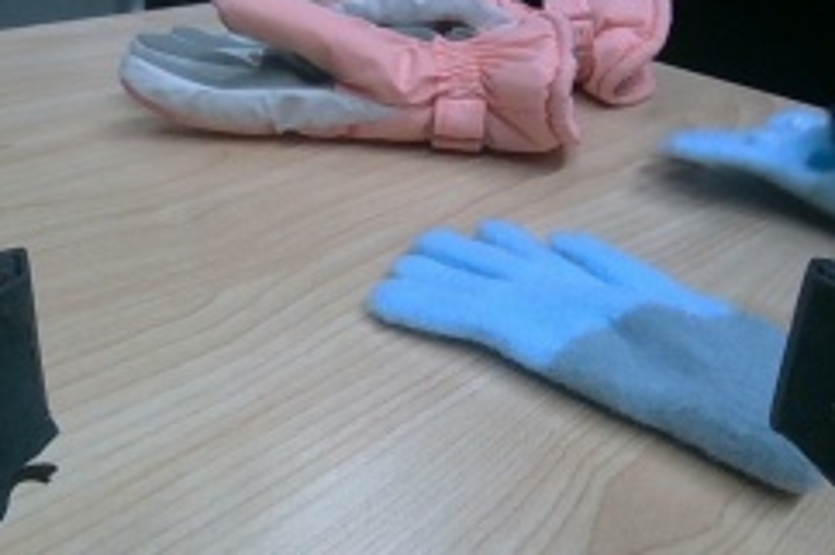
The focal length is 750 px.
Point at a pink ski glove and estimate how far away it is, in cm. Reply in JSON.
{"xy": [426, 60], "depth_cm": 32.2}
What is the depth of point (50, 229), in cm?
26.2
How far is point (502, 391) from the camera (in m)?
0.20
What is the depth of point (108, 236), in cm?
25.9
